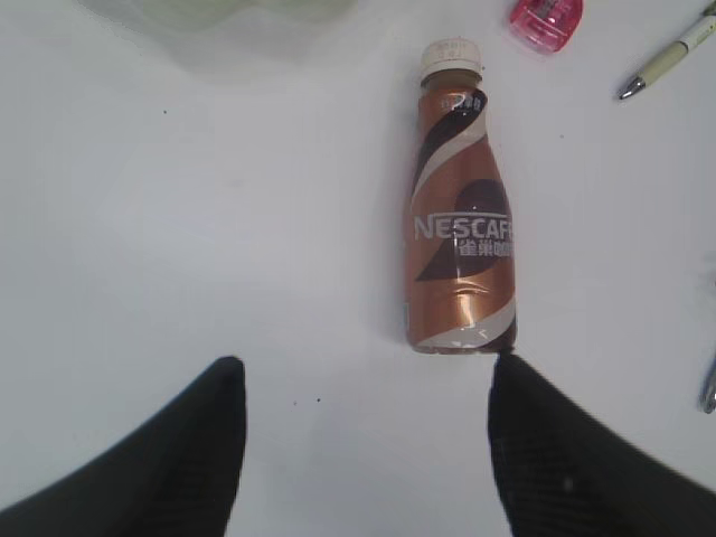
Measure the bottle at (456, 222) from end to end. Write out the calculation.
Real size ≈ 16.2 cm
Edge pixels: (449, 40), (462, 353)
Size in pixels = sqrt((462 - 449)^2 + (353 - 40)^2) = 313 px
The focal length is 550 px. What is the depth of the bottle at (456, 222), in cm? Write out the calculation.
Distance = focal length * real size / size in pixels = 550 * 16.2 / 313 = 28.5 cm
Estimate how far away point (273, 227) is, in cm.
30.7
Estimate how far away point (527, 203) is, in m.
0.33
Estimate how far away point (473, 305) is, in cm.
26.4
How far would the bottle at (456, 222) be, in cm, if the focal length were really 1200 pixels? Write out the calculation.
Distance = focal length * real size / size in pixels = 1200 * 16.2 / 313 = 62.1 cm
